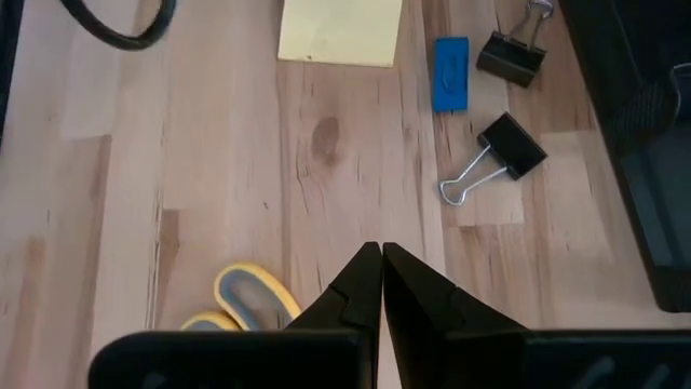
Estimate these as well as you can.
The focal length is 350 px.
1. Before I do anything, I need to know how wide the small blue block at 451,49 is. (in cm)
1.9 cm.
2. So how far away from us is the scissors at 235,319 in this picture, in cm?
19.9 cm.
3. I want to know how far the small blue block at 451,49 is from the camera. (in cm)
20.8 cm.
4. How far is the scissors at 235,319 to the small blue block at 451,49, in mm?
202 mm.
